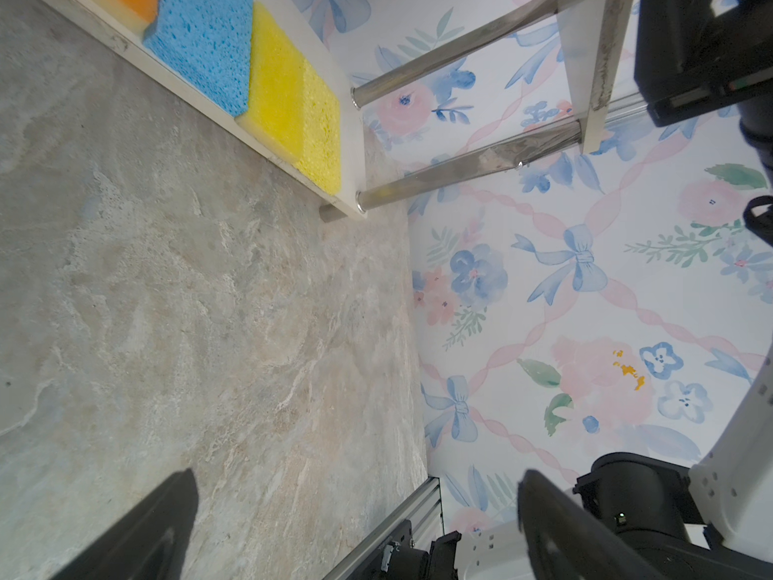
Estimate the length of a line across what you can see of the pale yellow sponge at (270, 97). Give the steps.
Real size ≈ 12.1 cm
Opposite edges: (269, 148), (272, 17)
Size in pixels = √((272 - 269)² + (148 - 17)²) = 131 px
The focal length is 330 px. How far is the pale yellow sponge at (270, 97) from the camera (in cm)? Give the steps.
Distance from the camera = focal length × real size / size in pixels = 330 × 12.1 / 131 = 30.5 cm
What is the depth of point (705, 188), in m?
0.644
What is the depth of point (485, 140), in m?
0.826
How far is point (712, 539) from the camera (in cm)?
27.5
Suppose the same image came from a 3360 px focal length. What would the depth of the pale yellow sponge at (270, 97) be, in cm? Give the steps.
Distance from the camera = focal length × real size / size in pixels = 3360 × 12.1 / 131 = 310.4 cm
